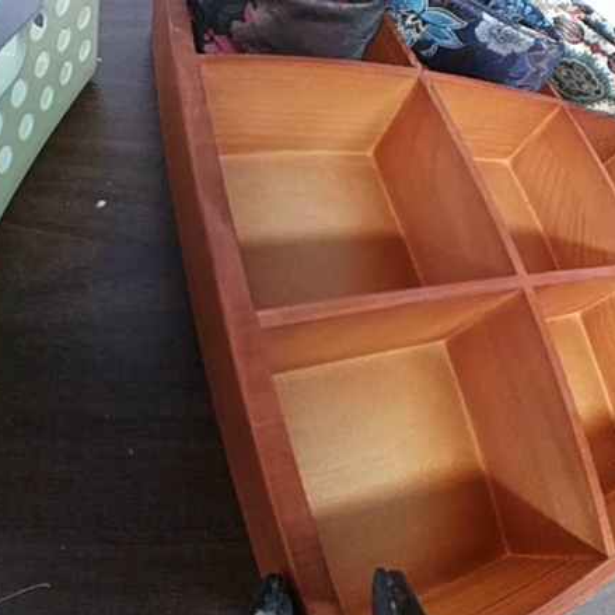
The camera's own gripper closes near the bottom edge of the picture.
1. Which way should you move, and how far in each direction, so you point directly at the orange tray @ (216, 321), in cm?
2.8 cm to the left and 4.8 cm up to line up with the orange tray @ (216, 321).
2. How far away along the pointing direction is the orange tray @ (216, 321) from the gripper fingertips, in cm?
3.6 cm forward.
